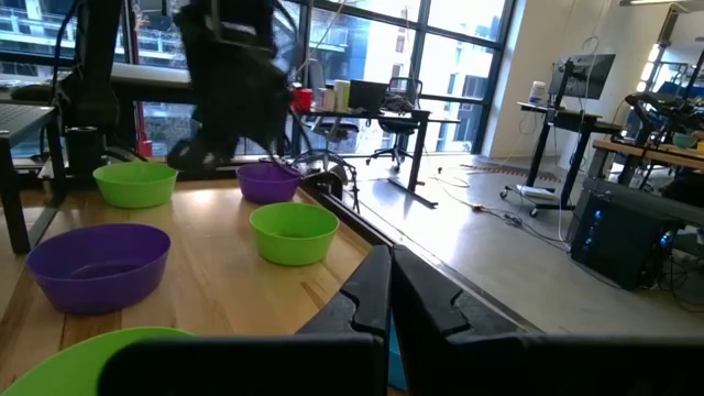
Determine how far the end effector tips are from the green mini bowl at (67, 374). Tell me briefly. Looks like 0.251 m.
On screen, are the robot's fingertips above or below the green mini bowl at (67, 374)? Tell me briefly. In the picture, the robot's fingertips are above the green mini bowl at (67, 374).
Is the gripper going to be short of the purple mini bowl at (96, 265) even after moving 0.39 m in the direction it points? no
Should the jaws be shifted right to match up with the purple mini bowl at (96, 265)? no
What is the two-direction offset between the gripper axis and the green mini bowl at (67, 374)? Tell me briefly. Go 0.199 m to the left and 0.131 m down.
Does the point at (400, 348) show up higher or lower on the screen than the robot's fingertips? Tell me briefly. In the shot, the point at (400, 348) appears lower than the robot's fingertips.
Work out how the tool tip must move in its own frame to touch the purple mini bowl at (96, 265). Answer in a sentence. You'd move 0.300 m to the left, 0.150 m down and 0.241 m forward.
